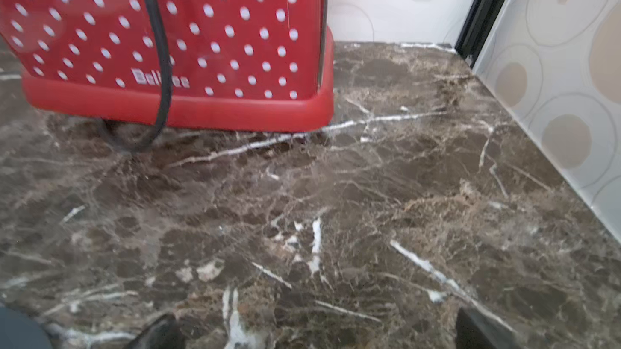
- Distance between end-effector fingertips and the marble at pixel column 315, row 247?
(A) 5.1 cm
(B) 10.4 cm
- B
